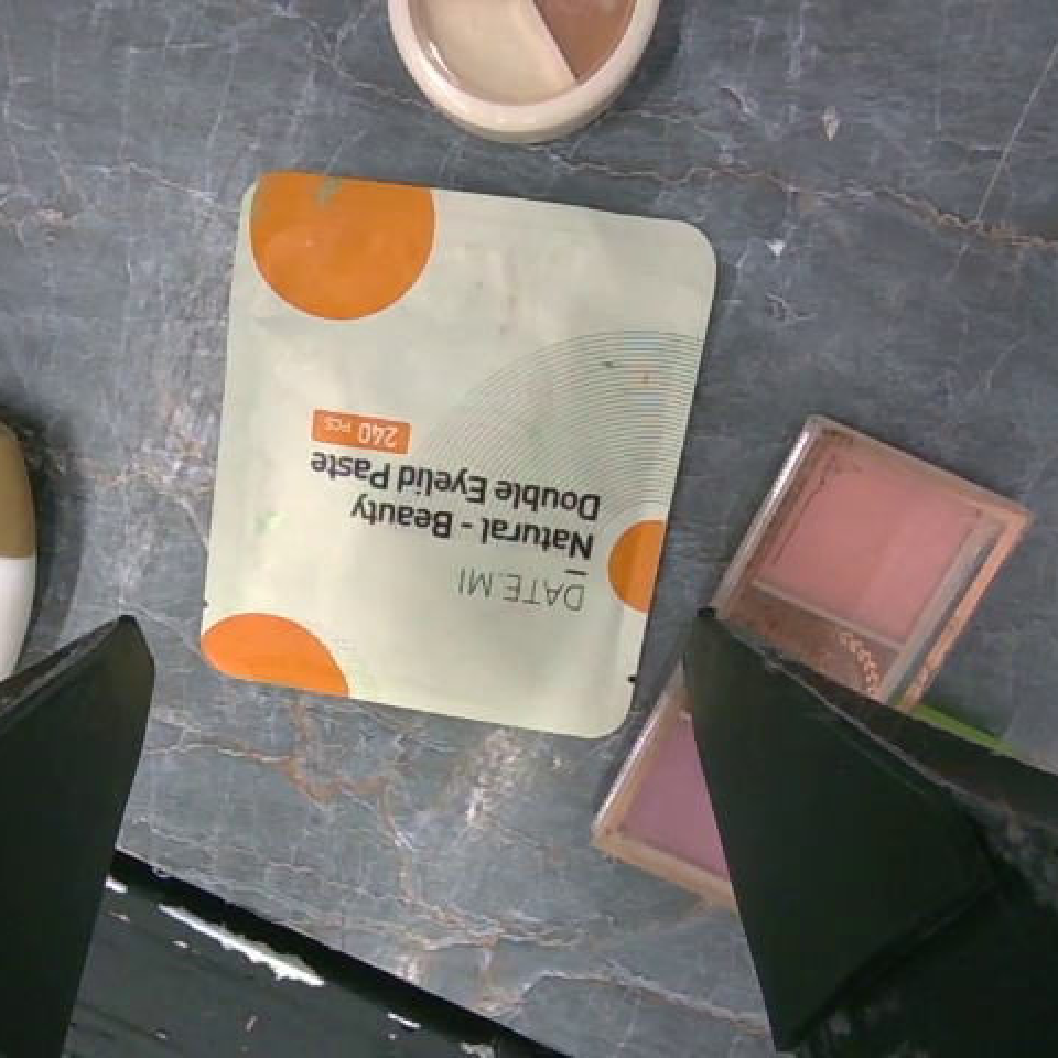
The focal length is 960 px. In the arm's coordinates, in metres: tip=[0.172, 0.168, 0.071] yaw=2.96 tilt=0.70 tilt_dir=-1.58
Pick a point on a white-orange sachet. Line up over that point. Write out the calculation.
White-orange sachet: pixel (466, 439)
Where the gripper would land: (457, 553)
Offset right in the image ≈ 0.002 m
Offset up in the image ≈ 0.025 m
Image right, in the arm's axes = (cos(yaw), sin(yaw)) = (cos(2.96), sin(2.96)) = (-0.984, 0.181)
Image up, in the arm's axes = (-sin(yaw), cos(yaw)) = (-0.181, -0.984)
Move = offset right × image right + offset up × image up = 0.002 × (-0.984, 0.181) + 0.025 × (-0.181, -0.984) = (-0.006, -0.024) m
Goal = tip + move = (0.172, 0.168) + (-0.006, -0.024) = (0.166, 0.144) m
Length of the move = √((-0.006)² + (-0.024)²) = 0.025 m
Lined up to begin with (within 0.02 m)? 0.025 ≥ 0.02, so no
